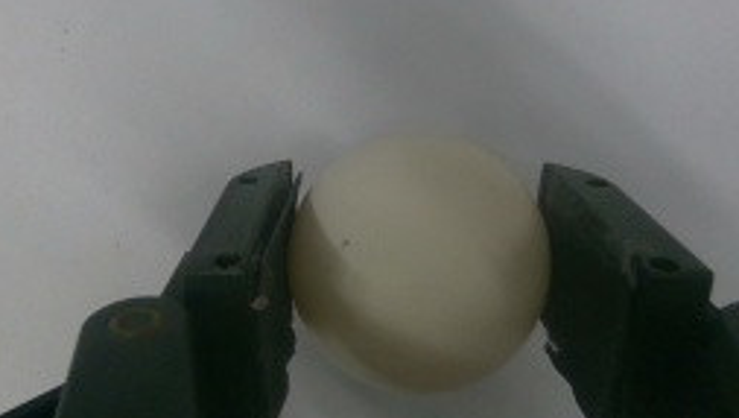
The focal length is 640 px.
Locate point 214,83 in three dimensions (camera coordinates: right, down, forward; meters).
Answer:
(-0.031, -0.025, 0.126)

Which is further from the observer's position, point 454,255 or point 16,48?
point 16,48

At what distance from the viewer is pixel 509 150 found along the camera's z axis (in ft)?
0.435

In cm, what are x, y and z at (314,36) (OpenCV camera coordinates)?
(-1.1, -3.5, 12.8)

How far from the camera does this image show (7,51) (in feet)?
0.396

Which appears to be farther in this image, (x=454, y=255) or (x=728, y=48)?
(x=728, y=48)

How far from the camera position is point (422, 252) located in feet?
0.240

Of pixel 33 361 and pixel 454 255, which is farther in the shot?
pixel 33 361

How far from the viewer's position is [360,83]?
129mm

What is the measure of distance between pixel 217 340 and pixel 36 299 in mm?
75

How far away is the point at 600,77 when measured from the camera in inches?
5.32

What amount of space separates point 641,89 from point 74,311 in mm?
125

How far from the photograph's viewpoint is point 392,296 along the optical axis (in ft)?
0.237

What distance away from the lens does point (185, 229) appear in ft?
0.411

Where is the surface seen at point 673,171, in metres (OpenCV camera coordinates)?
(0.065, -0.008, 0.137)

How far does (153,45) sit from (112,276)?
0.046m

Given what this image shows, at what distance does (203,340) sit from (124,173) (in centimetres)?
6.9

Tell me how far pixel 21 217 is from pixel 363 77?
73 mm

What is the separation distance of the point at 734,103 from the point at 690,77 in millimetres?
11

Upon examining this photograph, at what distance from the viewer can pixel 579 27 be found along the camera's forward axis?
5.29 inches

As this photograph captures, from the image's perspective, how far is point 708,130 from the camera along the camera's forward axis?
0.453ft
